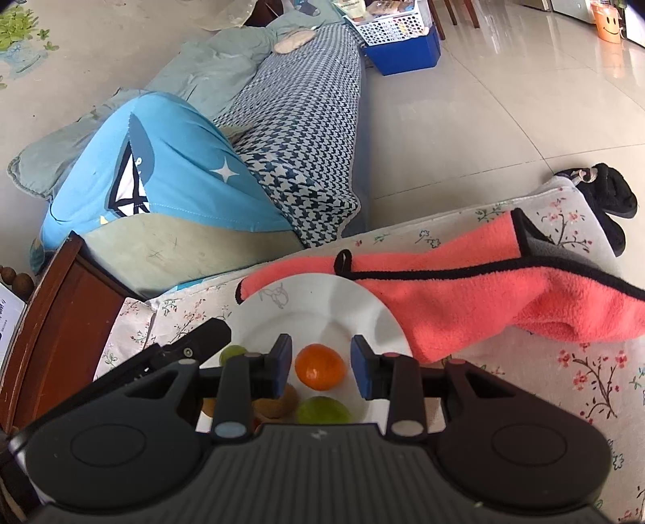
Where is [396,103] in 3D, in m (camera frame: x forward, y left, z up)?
(1.130, -0.344, 0.729)

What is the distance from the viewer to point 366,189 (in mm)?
752

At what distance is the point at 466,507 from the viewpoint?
33 millimetres

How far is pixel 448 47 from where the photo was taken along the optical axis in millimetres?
1293

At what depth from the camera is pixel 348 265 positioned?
0.23 m

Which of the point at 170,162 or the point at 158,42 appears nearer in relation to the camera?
the point at 170,162

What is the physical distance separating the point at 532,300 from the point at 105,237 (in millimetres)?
485

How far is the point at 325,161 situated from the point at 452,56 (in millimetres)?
1370

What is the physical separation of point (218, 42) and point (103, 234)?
4.341 feet

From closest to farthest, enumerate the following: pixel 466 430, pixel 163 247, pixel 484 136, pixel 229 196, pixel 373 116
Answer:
pixel 466 430
pixel 229 196
pixel 163 247
pixel 484 136
pixel 373 116

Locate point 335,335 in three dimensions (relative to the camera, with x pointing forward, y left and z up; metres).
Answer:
(0.213, -0.013, -0.046)

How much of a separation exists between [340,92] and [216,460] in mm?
884

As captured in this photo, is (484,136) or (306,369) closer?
(306,369)

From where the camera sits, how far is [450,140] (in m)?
0.82

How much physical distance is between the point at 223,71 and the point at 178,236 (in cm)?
99.6

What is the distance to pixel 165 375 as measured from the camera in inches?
3.08

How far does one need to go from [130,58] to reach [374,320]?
4.651ft

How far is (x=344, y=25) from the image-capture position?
1.20m

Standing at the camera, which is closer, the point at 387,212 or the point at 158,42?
the point at 387,212

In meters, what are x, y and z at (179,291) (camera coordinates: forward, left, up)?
(0.400, 0.198, -0.029)

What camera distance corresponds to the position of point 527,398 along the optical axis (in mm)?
59

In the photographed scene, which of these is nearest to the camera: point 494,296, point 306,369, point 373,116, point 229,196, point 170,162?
point 494,296

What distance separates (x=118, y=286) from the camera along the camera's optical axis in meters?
0.44
